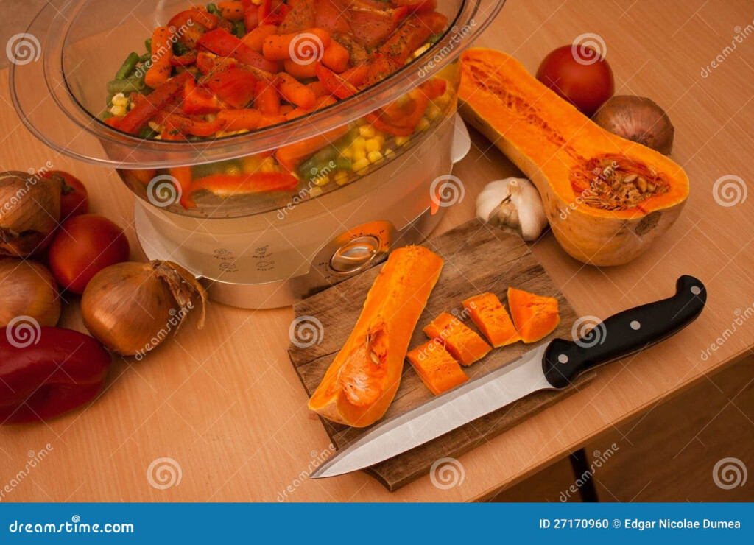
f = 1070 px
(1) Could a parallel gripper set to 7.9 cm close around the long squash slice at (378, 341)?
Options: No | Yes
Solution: Yes
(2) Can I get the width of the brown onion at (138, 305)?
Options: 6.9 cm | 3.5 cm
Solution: 6.9 cm
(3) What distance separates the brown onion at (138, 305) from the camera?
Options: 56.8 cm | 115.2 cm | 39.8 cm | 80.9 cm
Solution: 80.9 cm
